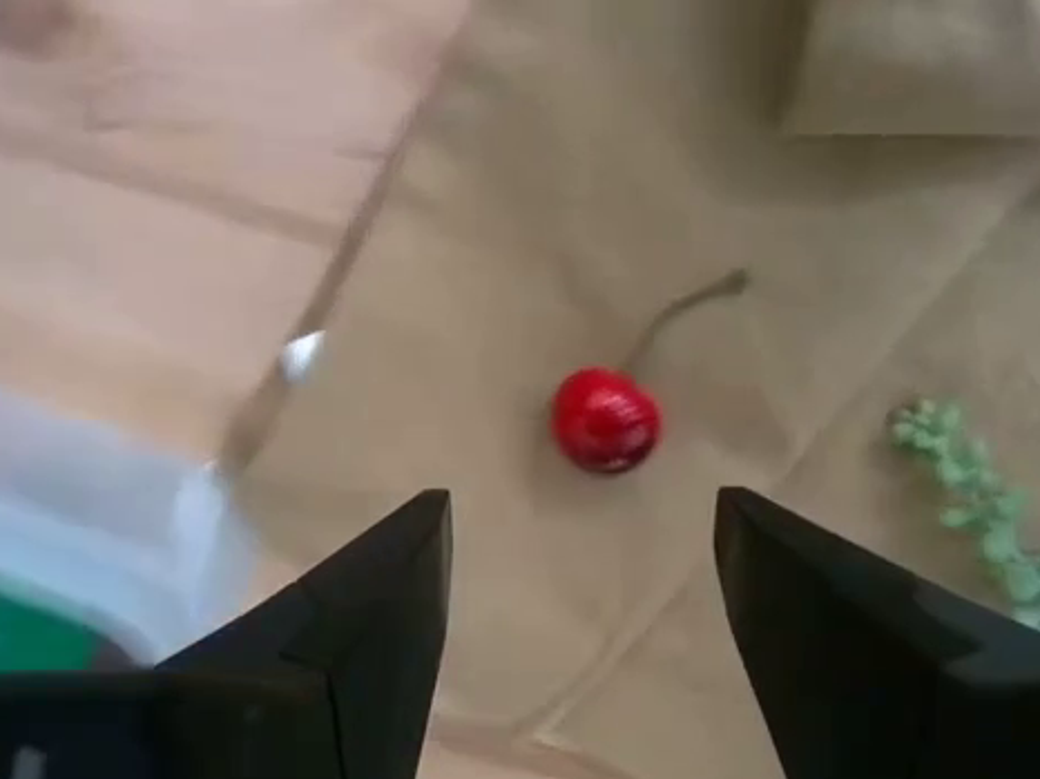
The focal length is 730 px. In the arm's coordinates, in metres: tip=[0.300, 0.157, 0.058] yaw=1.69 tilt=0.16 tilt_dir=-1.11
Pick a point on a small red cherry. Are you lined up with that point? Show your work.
Small red cherry: pixel (603, 420)
Spot straight below the gripper: (610, 389)
Error right in the image ~ -0.001 m
Error up in the image ~ -0.007 m
Image right, in the arm's axes = (cos(yaw), sin(yaw)) = (cos(1.69), sin(1.69)) = (-0.119, 0.993)
Image up, in the arm's axes = (-sin(yaw), cos(yaw)) = (-0.993, -0.119)
Move = error right * image right + error up * image up = -0.001 * (-0.119, 0.993) + (-0.007) * (-0.993, -0.119) = (0.007, 0.000) m
New position = tip + move = (0.300, 0.157) + (0.007, 0.000) = (0.307, 0.157) m
Length of the move = sqrt(0.007**2 + 0.000**2) = 0.007 m
Lined up (within 0.02 m)? 0.007 < 0.02, so yes
